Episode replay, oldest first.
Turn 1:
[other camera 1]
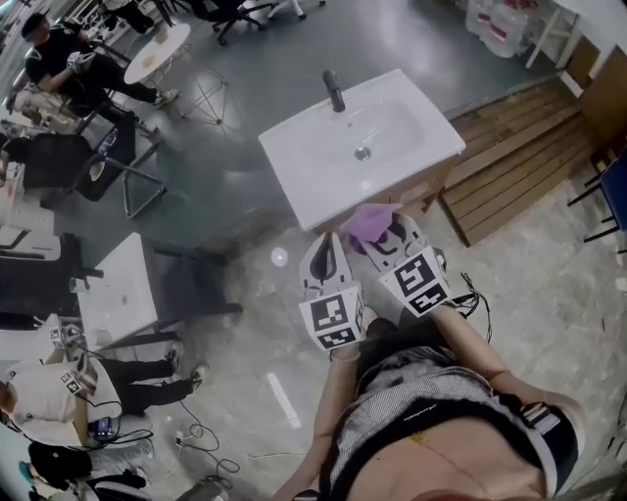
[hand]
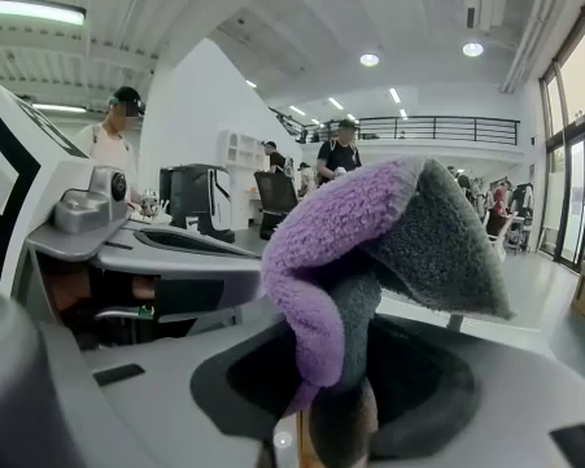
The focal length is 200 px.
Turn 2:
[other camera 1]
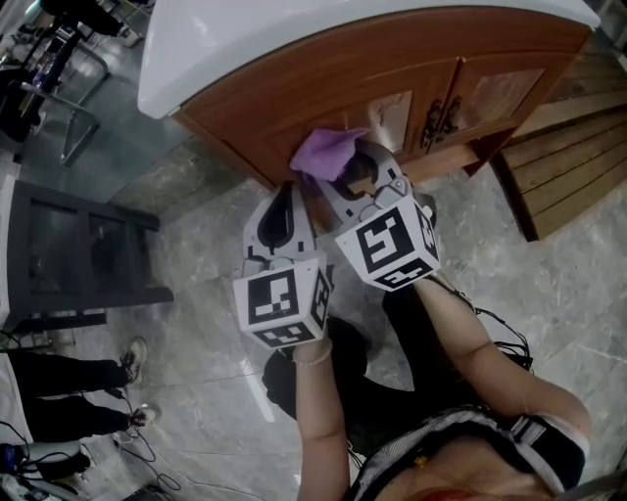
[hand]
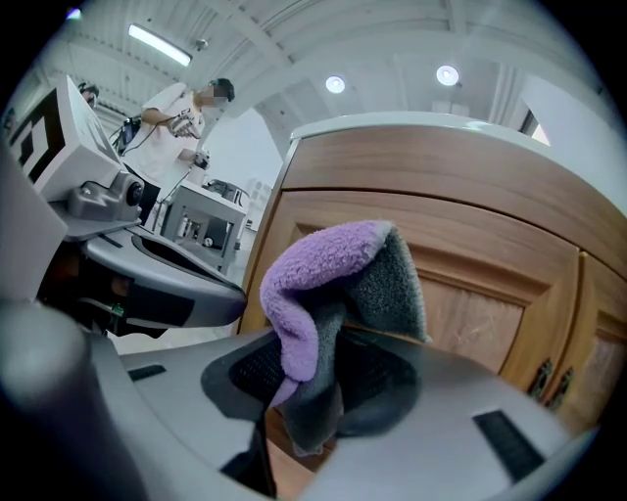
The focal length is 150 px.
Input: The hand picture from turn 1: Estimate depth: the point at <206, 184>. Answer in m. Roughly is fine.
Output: 2.3 m
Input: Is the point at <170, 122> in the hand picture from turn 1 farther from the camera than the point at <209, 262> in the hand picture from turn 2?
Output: yes
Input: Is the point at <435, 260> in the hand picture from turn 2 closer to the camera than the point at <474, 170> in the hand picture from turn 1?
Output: yes
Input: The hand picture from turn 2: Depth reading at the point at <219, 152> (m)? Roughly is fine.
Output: 2.3 m
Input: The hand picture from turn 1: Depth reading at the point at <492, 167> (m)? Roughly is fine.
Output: 3.1 m
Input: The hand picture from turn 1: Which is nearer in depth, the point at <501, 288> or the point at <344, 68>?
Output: the point at <501, 288>
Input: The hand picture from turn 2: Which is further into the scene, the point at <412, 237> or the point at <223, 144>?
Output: the point at <223, 144>
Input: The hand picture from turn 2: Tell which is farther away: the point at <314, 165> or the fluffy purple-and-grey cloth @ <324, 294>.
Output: the point at <314, 165>
